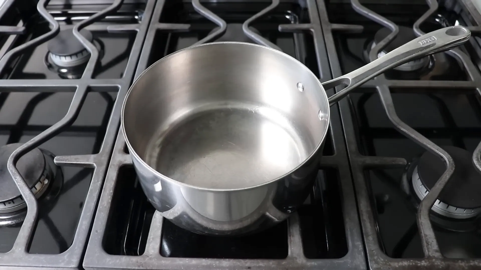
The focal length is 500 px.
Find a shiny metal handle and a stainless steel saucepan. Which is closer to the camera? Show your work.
Shiny metal handle: pixel (400, 57), depth ≈ 48.5 cm
Stainless steel saucepan: pixel (239, 129), depth ≈ 59.0 cm
Compare the depths: 48.5 < 59.0
Closer: shiny metal handle
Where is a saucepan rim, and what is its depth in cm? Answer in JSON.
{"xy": [224, 190], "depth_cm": 38.2}
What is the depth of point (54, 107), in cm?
58.0
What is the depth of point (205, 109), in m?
0.615
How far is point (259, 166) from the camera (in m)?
0.543
